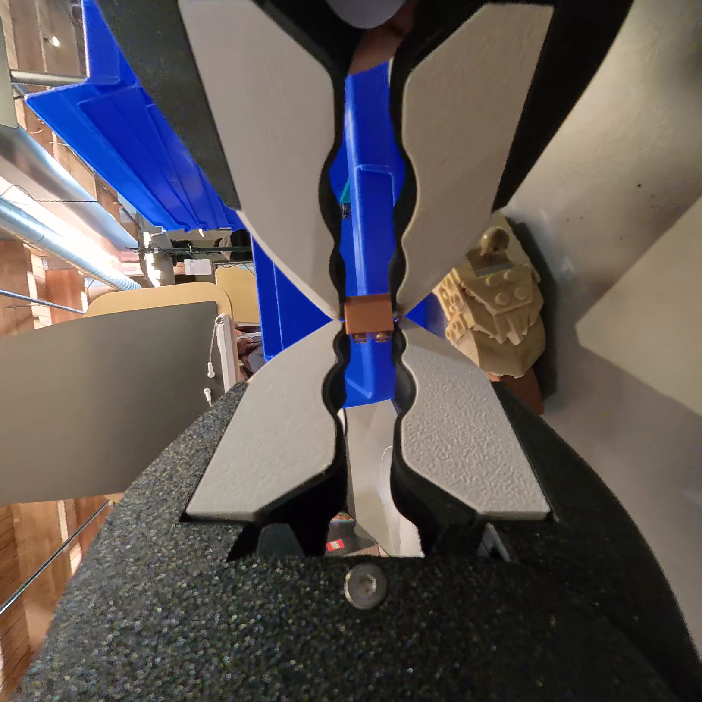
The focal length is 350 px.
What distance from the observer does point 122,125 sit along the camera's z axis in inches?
12.77

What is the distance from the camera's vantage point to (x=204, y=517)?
6.5cm

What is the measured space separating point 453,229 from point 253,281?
1959mm

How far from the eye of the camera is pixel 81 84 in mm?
282

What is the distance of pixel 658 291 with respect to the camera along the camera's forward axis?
101 millimetres

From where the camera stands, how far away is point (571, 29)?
6.2 centimetres

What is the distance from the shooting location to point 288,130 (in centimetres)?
7.7

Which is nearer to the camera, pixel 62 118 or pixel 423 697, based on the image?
pixel 423 697

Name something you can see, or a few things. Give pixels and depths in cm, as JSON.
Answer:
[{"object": "tan brick model", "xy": [493, 308], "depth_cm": 12.8}, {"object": "pale table", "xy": [672, 160], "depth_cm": 9.4}]

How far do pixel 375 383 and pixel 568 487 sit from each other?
0.15 metres

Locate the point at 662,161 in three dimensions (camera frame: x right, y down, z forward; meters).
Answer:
(0.092, -0.056, 0.096)

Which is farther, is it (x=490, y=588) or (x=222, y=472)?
(x=222, y=472)

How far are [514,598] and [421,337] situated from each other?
7.6 cm

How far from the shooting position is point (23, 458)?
2.018 feet

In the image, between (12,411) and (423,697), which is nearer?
(423,697)

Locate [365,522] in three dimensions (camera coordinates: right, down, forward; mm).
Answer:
(22, 230, 467)

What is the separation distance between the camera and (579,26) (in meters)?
0.06

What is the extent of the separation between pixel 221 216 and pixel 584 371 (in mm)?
522
